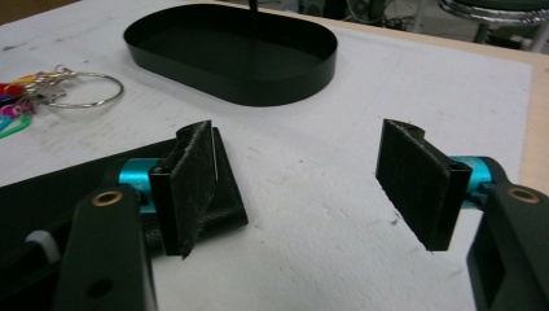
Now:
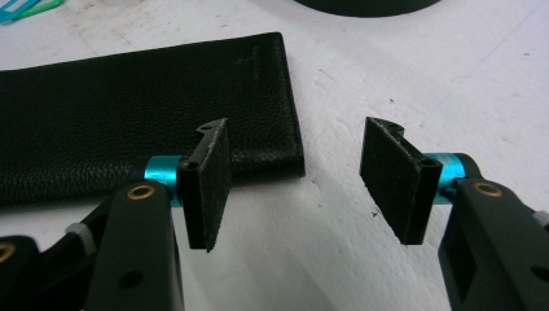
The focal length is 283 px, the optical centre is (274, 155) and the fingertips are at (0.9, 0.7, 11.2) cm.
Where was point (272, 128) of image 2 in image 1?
[220, 194]
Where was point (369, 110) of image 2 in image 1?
[287, 170]
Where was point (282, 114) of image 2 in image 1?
[226, 183]
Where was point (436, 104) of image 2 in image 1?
[330, 158]
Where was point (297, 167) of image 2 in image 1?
[242, 218]
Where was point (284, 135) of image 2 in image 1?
[229, 197]
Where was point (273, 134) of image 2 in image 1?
[222, 198]
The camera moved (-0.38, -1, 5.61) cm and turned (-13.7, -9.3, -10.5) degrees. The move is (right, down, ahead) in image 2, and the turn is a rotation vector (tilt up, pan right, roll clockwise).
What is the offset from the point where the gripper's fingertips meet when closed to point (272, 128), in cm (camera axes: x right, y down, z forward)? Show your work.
In image 1: (220, 194)
Lens distortion: small
Without the rotation = (220, 194) rotated by (13.7, 9.3, 10.5) degrees = (267, 120)
Parallax in y = 120 − 128 = -8 px, too small to triangulate
Depth ≈ 11.8 cm
Right of the camera = (x − centre x) × depth / focal length = (272 − 274) × 11.8 / 283 = -0.1 cm
Down from the camera = (y − centre y) × depth / focal length = (128 − 155) × 11.8 / 283 = -1.1 cm
Offset = (right, down, depth) − fingertips = (-0.1, -1.1, 11.8) − (0.9, 0.7, 11.2) = (-1.0, -1.8, 0.6) cm
Between the fingers? maybe
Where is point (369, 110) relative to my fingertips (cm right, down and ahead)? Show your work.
In image 1: (287, 170)
Lens distortion: small
Without the rotation = (287, 170) rotated by (13.7, 9.3, 10.5) degrees = (338, 108)
Parallax in x = 338 − 369 = -31 px
Pixels from centre = 338 − 274 = 64 px
Depth = (focal length × move right − pixels from centre × move ahead) / parallax = (283 × (-0.38) − 64 × 5.61) / (-31) = (-107.54 − 359.04) / (-31) = -466.58 / (-31) = 15.1 cm
Right of the camera = (x − centre x) × depth / focal length = (369 − 274) × 15.1 / 283 = 5.1 cm
Down from the camera = (y − centre y) × depth / focal length = (110 − 155) × 15.1 / 283 = -2.4 cm
Offset = (right, down, depth) − fingertips = (5.1, -2.4, 15.1) − (0.9, 0.7, 11.2) = (4.2, -3.1, 3.9) cm
Between the fingers? no
